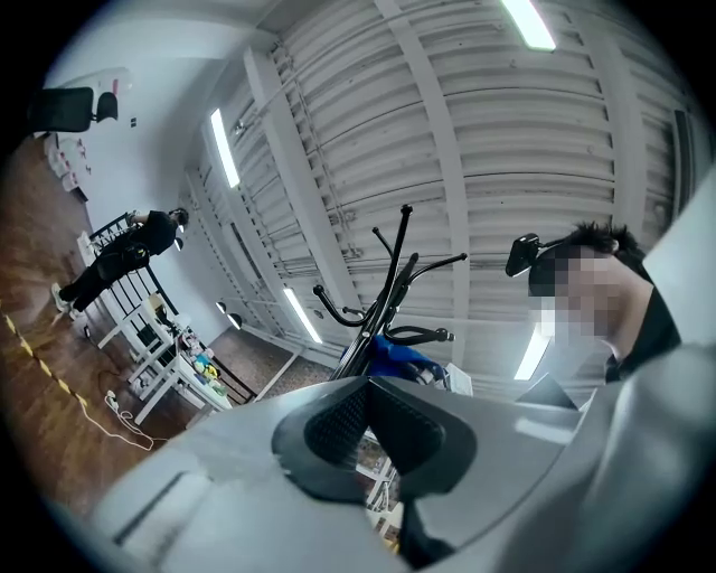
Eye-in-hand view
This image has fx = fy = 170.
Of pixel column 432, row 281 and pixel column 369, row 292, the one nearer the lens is pixel column 432, row 281.
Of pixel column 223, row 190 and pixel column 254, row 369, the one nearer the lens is pixel column 223, row 190.
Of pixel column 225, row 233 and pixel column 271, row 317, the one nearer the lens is pixel column 225, row 233.
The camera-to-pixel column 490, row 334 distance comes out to 1.93 metres.
